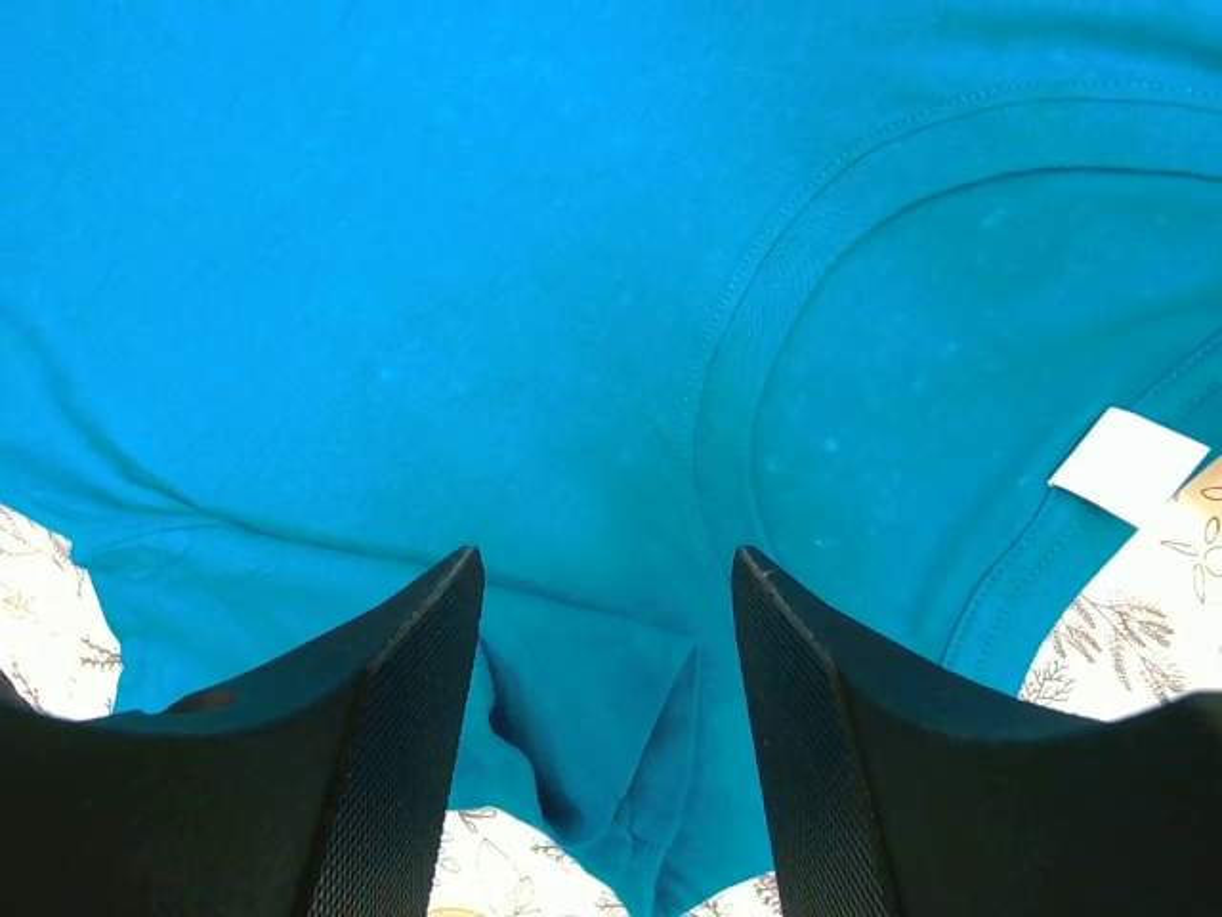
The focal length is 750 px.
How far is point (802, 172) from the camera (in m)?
0.200
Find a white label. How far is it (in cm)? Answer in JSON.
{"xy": [1127, 463], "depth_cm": 18.3}
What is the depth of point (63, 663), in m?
0.253
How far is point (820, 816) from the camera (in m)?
0.085
